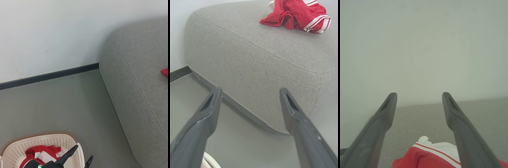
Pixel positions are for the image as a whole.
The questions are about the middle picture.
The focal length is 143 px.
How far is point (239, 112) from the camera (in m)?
0.596
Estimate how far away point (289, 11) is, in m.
0.412
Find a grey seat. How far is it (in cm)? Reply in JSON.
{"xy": [266, 50], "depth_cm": 37.7}
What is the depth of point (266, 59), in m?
0.374
